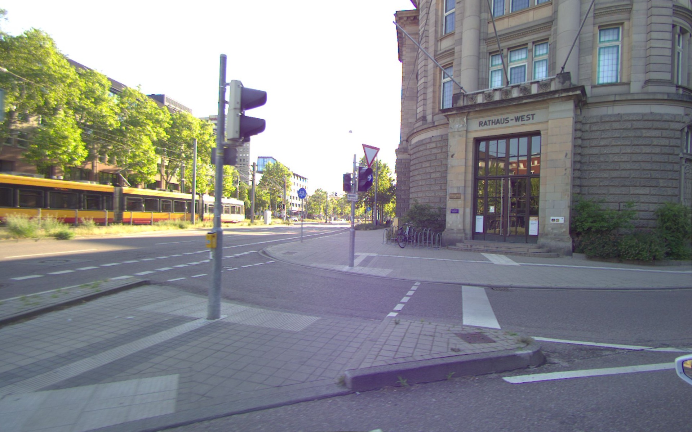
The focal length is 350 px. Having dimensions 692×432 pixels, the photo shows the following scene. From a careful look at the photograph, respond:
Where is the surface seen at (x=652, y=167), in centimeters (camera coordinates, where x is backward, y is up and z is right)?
(-1554, 216, 1333)

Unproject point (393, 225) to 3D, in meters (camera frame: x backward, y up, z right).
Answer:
(-20.87, -0.41, 2.63)

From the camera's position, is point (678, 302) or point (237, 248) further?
point (237, 248)

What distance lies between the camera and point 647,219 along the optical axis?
1558cm

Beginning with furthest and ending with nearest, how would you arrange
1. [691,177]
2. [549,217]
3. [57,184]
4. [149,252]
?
[57,184], [691,177], [549,217], [149,252]

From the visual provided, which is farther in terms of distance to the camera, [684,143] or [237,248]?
[684,143]

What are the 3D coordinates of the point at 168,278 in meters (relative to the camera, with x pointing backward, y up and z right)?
(-7.54, -1.23, -3.83)

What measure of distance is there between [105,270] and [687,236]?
20.2 metres

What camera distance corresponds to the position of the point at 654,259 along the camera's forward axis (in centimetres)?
1380

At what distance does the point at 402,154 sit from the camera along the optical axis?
28.7 meters

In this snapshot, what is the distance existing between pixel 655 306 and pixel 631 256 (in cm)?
915

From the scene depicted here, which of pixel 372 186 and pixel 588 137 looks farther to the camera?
pixel 372 186

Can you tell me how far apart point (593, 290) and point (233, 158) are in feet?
26.7

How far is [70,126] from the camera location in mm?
31926

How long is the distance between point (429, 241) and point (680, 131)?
12806 millimetres

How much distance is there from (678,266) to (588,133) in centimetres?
636

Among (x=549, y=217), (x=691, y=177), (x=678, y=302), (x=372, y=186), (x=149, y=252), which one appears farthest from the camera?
(x=372, y=186)

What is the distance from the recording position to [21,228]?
13.4 m

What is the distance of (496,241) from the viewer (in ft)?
54.6

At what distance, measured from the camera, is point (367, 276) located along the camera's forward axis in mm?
9083

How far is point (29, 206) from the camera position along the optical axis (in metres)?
24.4

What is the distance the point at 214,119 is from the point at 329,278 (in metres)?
4.88

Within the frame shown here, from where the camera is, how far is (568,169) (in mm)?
15842
